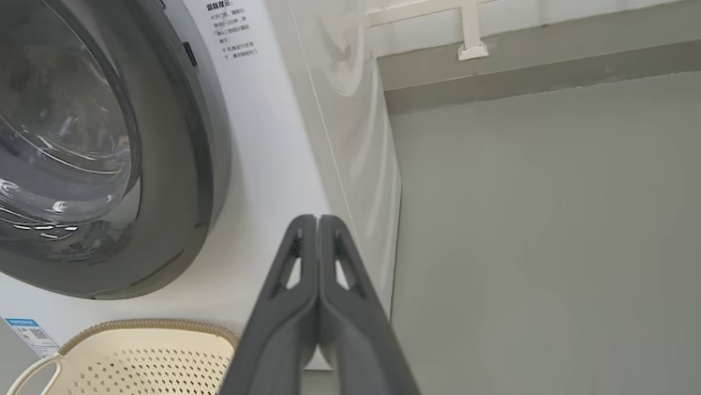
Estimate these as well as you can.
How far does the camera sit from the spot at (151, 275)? around 45.6 cm
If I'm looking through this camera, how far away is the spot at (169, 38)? around 31.3 cm
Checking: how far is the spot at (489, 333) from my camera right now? around 61.3 cm
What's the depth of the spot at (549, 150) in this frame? around 90.7 cm
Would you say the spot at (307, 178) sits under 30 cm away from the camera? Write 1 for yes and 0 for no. 0
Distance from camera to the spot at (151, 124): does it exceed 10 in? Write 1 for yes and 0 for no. 1
